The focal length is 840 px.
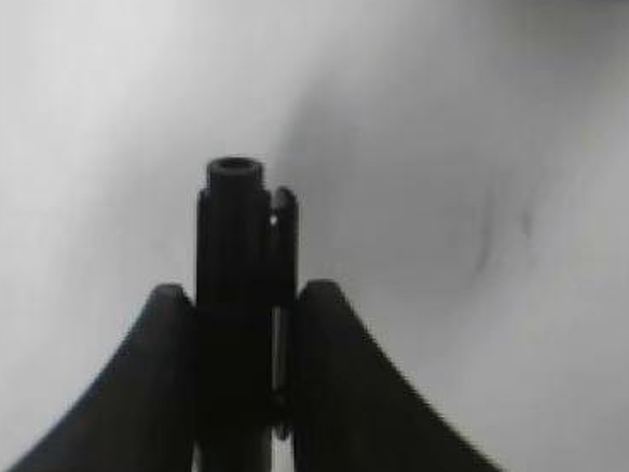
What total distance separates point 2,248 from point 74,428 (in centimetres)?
10.3

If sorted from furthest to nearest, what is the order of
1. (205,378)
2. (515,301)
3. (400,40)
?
1. (515,301)
2. (400,40)
3. (205,378)

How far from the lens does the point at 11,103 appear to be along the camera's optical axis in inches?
6.47

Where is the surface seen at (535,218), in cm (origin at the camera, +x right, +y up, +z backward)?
(4.6, 0.4, -17.9)

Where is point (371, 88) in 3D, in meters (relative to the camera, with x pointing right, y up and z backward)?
(0.011, 0.030, -0.167)

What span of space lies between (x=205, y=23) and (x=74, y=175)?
42mm

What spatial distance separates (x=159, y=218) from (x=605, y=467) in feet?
0.378

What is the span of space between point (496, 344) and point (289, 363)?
3.24 inches

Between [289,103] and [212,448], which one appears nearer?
[212,448]

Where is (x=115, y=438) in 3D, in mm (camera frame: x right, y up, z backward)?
(-19, -19, -81)

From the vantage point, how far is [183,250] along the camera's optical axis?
17.8 cm

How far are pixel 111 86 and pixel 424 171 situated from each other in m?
0.066

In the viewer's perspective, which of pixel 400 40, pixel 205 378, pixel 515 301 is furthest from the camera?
pixel 515 301

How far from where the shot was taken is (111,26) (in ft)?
0.524

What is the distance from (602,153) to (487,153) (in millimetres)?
23

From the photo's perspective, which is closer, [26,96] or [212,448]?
[212,448]

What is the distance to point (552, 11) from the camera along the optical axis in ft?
0.539

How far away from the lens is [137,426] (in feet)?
0.273

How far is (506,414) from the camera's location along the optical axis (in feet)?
0.639

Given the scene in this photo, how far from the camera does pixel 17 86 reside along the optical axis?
16.3 centimetres

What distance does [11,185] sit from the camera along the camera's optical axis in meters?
0.171

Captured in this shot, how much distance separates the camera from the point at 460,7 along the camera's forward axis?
16.2 cm
